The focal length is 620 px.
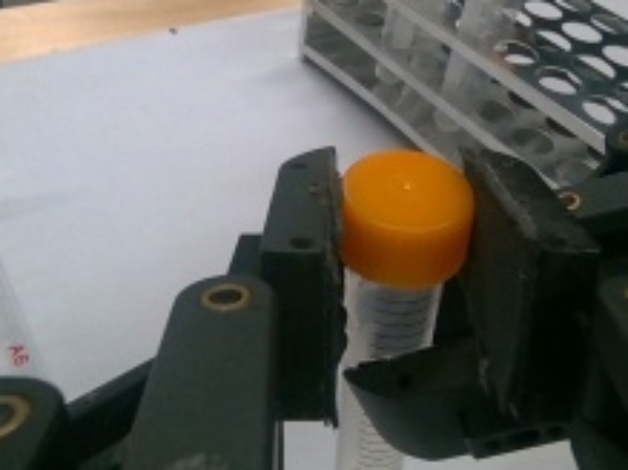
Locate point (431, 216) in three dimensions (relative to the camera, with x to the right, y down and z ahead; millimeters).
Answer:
(17, -3, 89)

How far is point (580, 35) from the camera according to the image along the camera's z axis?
0.269 meters

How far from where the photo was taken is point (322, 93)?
346mm

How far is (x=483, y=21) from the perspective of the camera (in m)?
0.256

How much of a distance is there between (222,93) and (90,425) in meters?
0.286

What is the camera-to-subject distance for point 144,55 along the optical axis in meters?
0.353

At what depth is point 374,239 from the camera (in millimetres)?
90

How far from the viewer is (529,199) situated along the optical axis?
83 millimetres

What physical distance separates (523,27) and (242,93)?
0.150 m

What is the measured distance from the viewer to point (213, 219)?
27.0cm

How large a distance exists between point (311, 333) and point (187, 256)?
0.184m

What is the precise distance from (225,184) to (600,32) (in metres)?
0.186

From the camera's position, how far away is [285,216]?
0.272 feet

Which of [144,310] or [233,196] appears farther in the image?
[233,196]

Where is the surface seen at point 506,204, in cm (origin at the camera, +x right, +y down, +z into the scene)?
(2.6, -0.4, 8.3)

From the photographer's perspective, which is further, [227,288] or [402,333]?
[402,333]

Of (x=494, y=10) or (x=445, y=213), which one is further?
(x=494, y=10)
